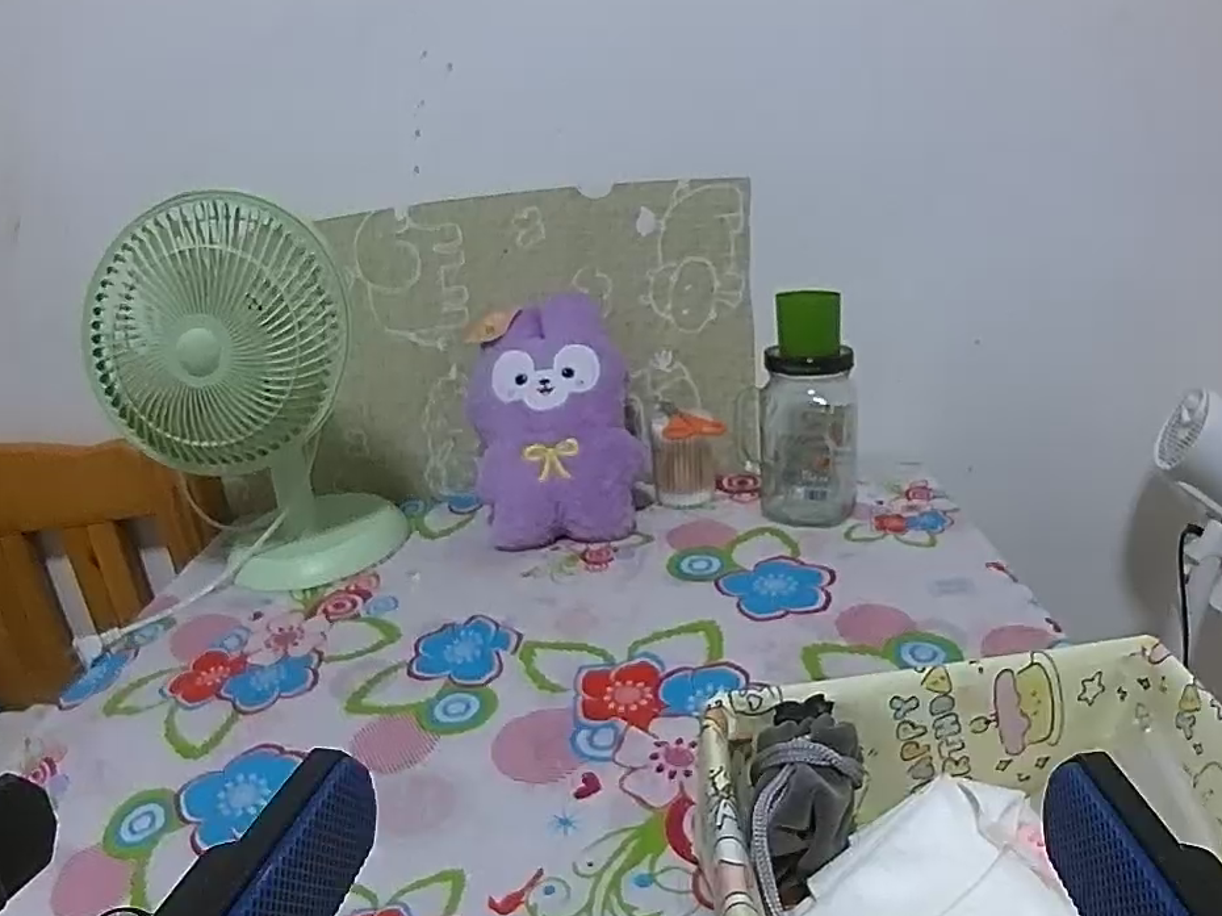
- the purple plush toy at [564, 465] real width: 4.9 in
